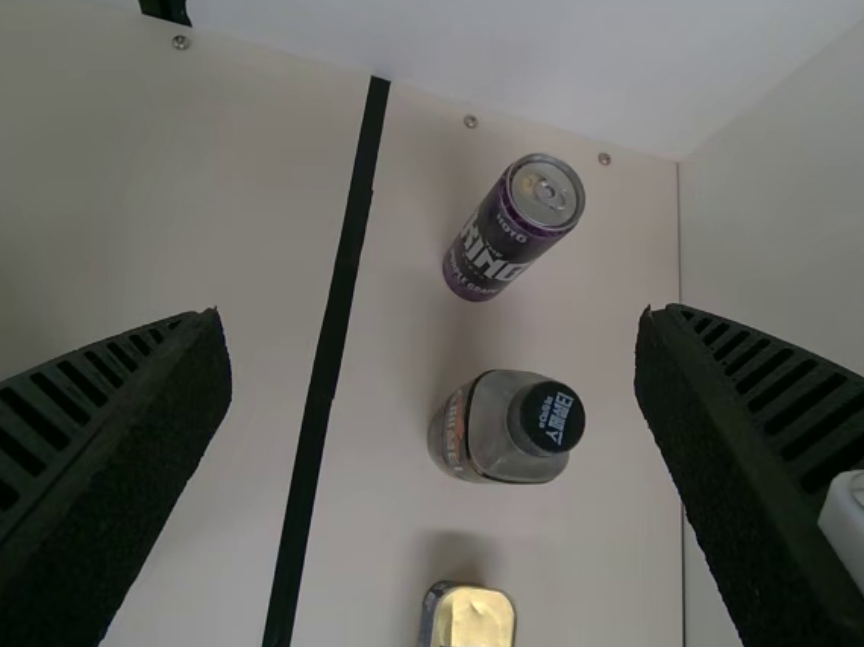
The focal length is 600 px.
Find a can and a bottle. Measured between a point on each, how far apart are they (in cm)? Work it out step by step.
Can: at (532, 206), depth ≈ 37.2 cm
Bottle: at (510, 426), depth ≈ 32.0 cm
Difference in the image plane ≈ 12.6 cm
Depth difference = 37.2 − 32.0 = 5.2 cm
Total distance = √(difference in the image plane² + depth difference²) = √(12.6² + 5.2²) = 13.6 cm
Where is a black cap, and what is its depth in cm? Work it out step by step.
Position in the image: (550, 411)
Edges: (551, 381), (551, 452)
Apparent size = 452 − 381 = 71 px
Actual size ≈ 3.7 cm
Distance from the camera = focal length × actual size / apparent size = 600 × 3.7 / 71 = 31.3 cm
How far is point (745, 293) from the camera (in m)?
0.491
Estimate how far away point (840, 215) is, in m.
0.416
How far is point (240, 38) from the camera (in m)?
0.515
